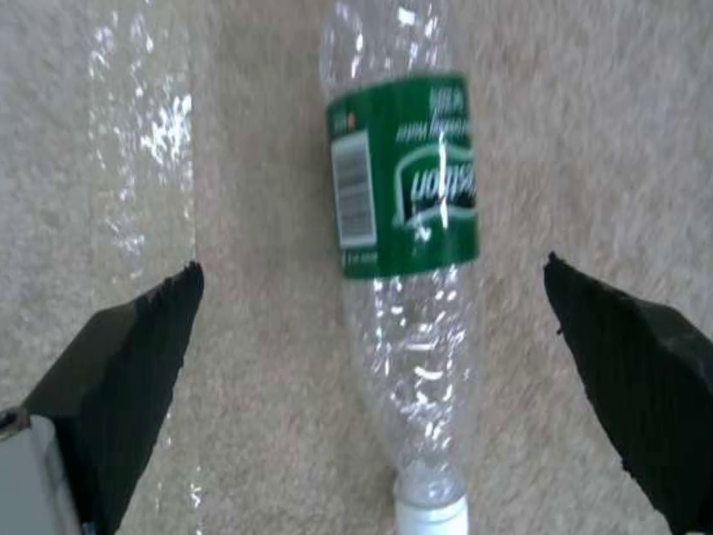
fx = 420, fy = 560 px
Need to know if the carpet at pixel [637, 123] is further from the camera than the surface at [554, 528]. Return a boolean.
true
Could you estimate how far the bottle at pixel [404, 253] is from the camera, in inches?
Around 6.1 in.
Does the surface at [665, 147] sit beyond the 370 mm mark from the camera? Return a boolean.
false
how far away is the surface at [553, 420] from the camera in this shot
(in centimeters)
Looks like 22.9 cm.
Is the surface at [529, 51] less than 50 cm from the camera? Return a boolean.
true
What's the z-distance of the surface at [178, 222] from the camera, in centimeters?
Roughly 17.4 cm from the viewpoint.
